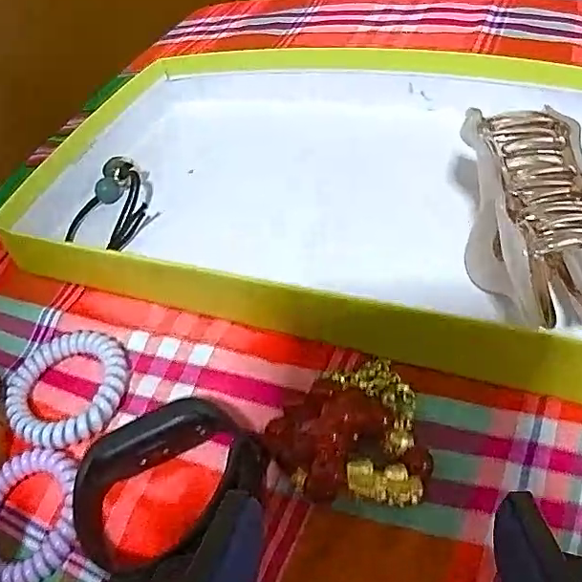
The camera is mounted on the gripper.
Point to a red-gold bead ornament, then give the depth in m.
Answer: (x=354, y=436), 0.16m
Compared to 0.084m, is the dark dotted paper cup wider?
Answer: There isn't a dark dotted paper cup in this view.
